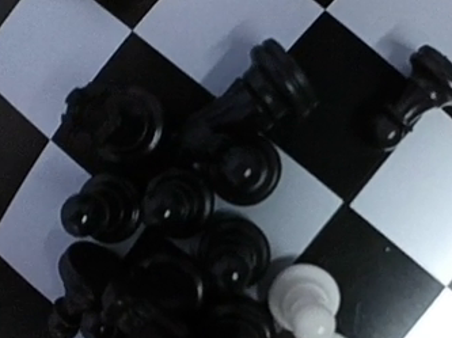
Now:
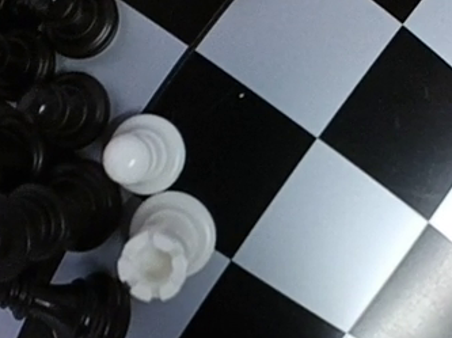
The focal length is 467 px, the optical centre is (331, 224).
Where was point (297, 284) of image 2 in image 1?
out of view
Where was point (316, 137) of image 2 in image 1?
[445, 286]
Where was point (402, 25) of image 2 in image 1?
out of view
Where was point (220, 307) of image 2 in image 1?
out of view
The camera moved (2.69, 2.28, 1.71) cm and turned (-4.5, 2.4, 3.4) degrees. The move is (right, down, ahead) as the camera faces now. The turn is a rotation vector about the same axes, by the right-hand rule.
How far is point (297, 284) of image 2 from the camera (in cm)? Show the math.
In image 1: out of view, so can't triangulate
Depth ≈ 10.2 cm
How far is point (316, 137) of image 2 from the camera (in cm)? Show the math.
In image 1: (445, 286)
Lens distortion: small
With the camera's turn undone = (445, 286) rotated by (4.5, -2.4, -3.4) degrees = (426, 242)
Shift in x = 426 - 316 = 110 px
Pixels from centre = 426 - 331 = 95 px
Depth = (focal length · move right - pixels from centre · move ahead) / shift = (467 · 2.69 - 95 · 1.71) / 110 = (1256.23 - 162.45) / 110 = 1093.78 / 110 = 9.9 cm
